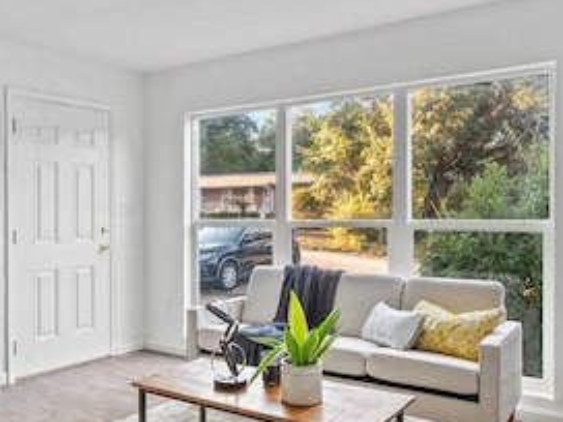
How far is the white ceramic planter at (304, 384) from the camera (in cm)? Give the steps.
Edge pixels: (302, 365), (302, 407)
Real span ≈ 17.1 cm
Span in pixels = 407 - 365 = 42 px
Focal length ≈ 600 px
Distance from the camera = focal length · real span / span in pixels = 600 · 17.1 / 42 = 244.3 cm
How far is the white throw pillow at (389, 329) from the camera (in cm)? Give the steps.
Edge pixels: (365, 320), (419, 333)
Real span ≈ 31.3 cm
Span in pixels = √((419 - 365)² + (333 - 320)²) = 56 px
Distance from the camera = focal length · real span / span in pixels = 600 · 31.3 / 56 = 335.4 cm
